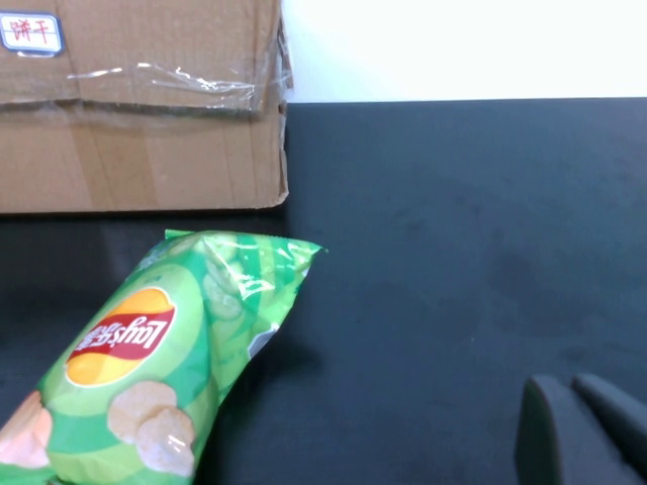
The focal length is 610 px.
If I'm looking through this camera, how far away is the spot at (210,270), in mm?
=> around 348 millimetres
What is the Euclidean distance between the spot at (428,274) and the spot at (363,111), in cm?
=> around 26.5 centimetres
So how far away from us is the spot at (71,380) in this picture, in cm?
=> around 27.8 centimetres
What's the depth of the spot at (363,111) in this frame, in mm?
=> around 648 millimetres
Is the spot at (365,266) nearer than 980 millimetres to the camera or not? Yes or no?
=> yes
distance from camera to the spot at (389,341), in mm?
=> around 395 millimetres
